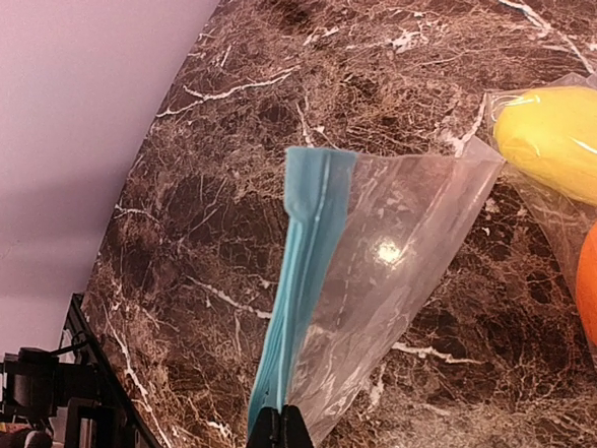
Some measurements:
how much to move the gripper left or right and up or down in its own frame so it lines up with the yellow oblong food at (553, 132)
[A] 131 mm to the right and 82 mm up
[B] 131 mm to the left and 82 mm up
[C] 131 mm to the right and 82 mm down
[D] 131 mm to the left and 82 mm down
[A]

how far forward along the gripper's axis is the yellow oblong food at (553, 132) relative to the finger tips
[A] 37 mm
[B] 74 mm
[B]

